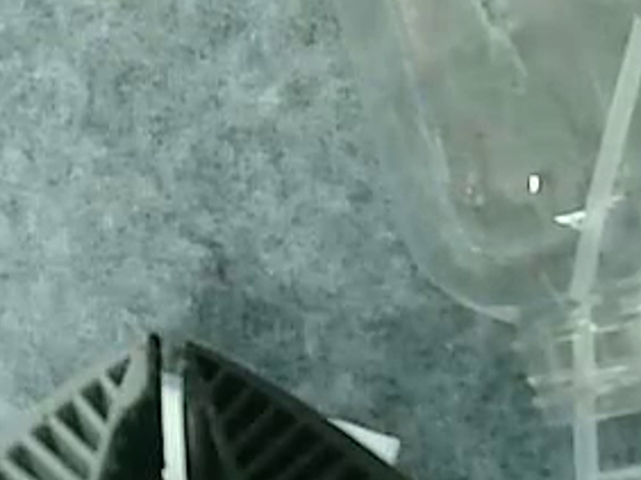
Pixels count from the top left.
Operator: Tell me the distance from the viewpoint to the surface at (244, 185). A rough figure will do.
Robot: Around 16 centimetres.
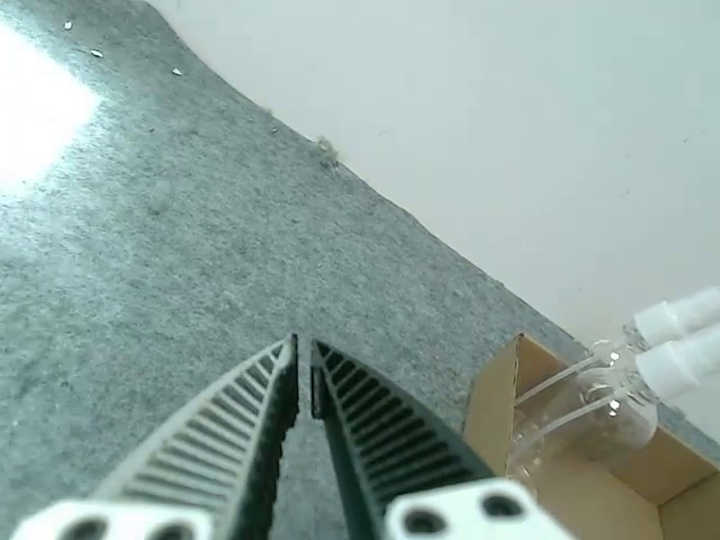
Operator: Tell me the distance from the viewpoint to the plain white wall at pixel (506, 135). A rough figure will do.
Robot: Around 44 centimetres.
